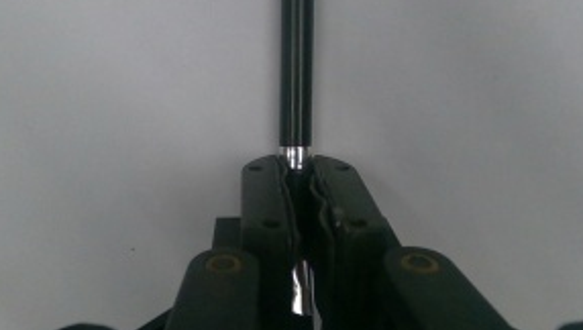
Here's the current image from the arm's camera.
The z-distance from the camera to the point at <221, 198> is 107 millimeters.
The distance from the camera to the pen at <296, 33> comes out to 97 millimeters.
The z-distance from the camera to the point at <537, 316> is 117 millimeters.
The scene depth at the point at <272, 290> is 71 millimeters.
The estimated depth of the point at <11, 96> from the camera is 100 millimeters.
